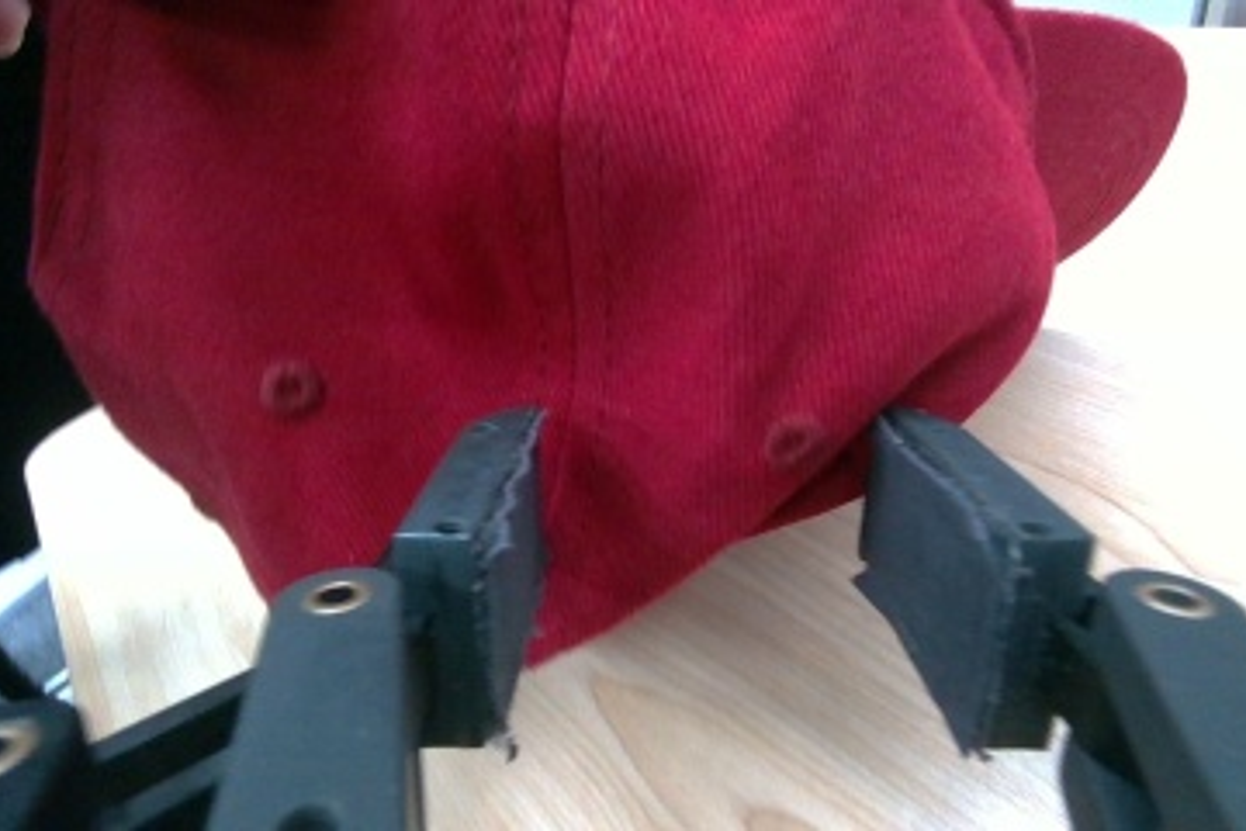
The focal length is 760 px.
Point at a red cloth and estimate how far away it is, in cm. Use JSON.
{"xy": [680, 219], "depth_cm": 9.2}
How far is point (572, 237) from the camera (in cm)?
9.4
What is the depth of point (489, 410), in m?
0.11
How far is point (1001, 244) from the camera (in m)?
0.10
